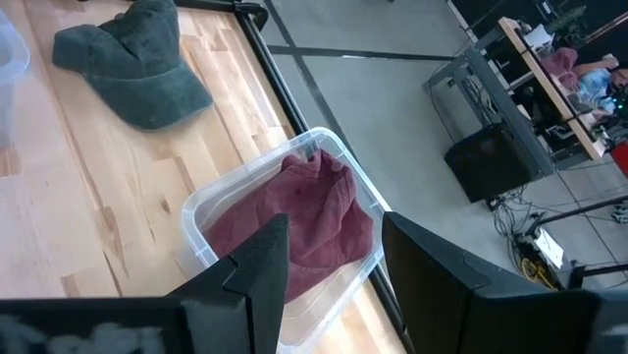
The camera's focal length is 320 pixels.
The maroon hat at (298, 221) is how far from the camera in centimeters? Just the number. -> 38.5
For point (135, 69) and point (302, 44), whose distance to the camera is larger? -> point (302, 44)
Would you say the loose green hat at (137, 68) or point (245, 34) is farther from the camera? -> point (245, 34)
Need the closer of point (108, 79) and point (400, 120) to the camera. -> point (108, 79)
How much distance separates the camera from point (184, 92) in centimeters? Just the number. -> 47.3
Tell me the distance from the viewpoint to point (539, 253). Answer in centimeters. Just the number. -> 266.8
